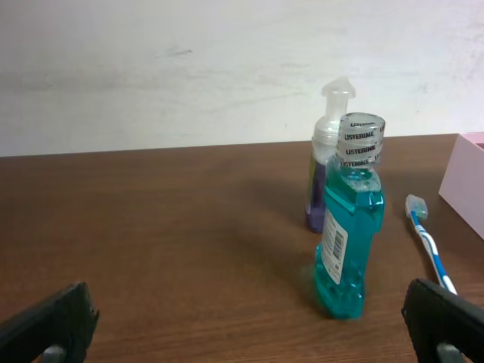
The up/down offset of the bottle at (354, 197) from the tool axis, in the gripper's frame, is 4.3 centimetres down.
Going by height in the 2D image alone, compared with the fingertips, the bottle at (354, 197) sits higher.
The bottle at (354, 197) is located 16.4 centimetres from the end effector's fingertips.
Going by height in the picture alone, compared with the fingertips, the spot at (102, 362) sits lower.
